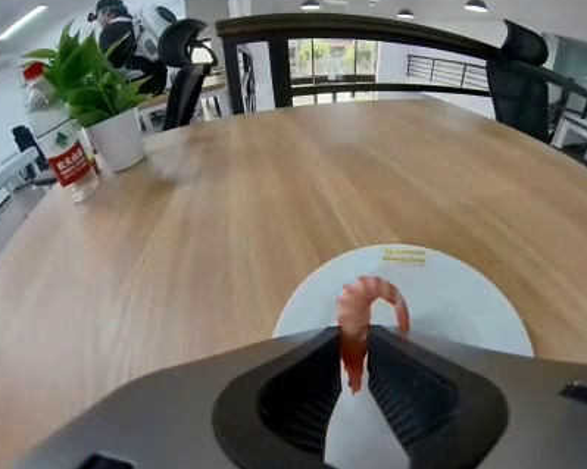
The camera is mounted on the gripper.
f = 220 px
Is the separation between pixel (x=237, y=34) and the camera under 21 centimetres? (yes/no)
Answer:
no
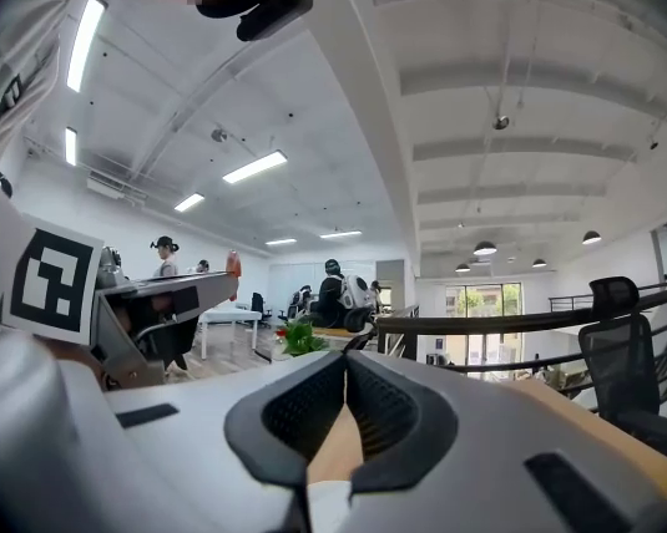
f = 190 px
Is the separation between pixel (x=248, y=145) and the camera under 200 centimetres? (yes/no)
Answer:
no
